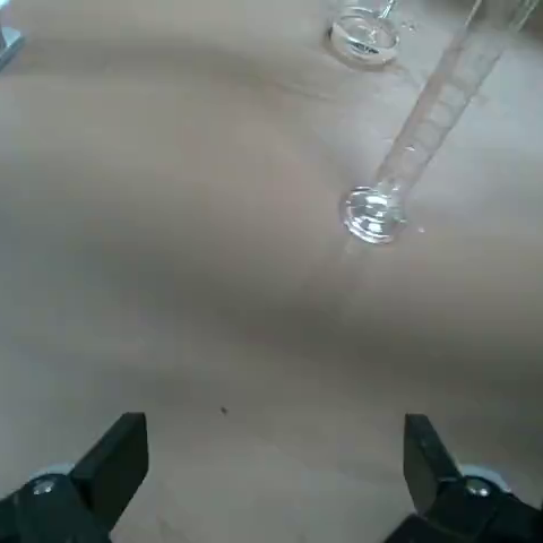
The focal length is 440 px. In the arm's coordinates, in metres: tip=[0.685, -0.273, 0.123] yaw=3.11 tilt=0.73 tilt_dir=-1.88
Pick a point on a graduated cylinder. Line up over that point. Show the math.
Graduated cylinder: at (437, 119)
Going straight down, the gripper lands at: (242, 473)
Error right in the image: about 0.105 m
Error up in the image: about 0.214 m
Image right, in the arm's axes = (cos(yaw), sin(yaw)) = (cos(3.11), sin(3.11)) = (-1.000, 0.032)
Image up, in the arm's axes = (-sin(yaw), cos(yaw)) = (-0.032, -1.000)
Move = error right * image right + error up * image up = 0.105 * (-1.000, 0.032) + 0.214 * (-0.032, -1.000) = (-0.112, -0.211) m
New position = tip + move = (0.685, -0.273) + (-0.112, -0.211) = (0.573, -0.484) m
Distance to move = sqrt((-0.112)^2 + (-0.211)^2) = 0.239 m
Lined up already (within 0.02 m)? 0.239 >= 0.02, so no
